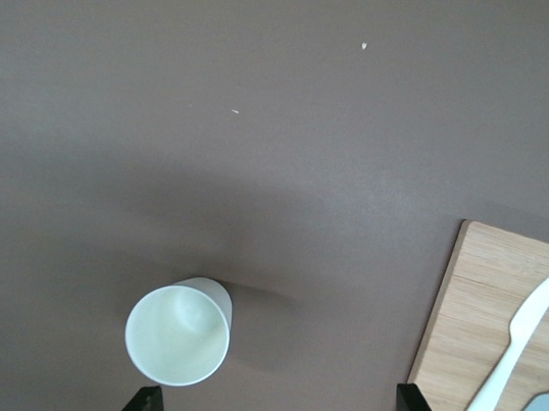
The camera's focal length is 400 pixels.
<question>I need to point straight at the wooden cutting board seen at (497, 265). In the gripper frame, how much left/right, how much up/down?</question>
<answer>Move the gripper 185 millimetres to the right and 20 millimetres up.</answer>
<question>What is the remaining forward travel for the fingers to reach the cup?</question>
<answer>It's 195 millimetres.</answer>
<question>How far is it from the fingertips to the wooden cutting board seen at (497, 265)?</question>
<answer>Around 267 millimetres to the wooden cutting board.</answer>
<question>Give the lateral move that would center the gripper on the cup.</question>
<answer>Maybe 103 millimetres to the left.</answer>
